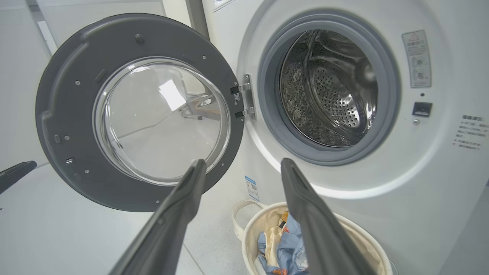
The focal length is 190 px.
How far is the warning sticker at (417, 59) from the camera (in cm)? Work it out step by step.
Actual size: about 8.1 cm
Opposite edges: (413, 32), (423, 87)
Size in the image = sqrt((423 - 413)^2 + (87 - 32)^2) = 56 px
Depth = focal length * actual size / size in the image = 190 * 8.1 / 56 = 27.5 cm
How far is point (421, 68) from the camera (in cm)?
26.2
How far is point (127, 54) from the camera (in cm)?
37.1
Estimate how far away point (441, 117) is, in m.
0.260
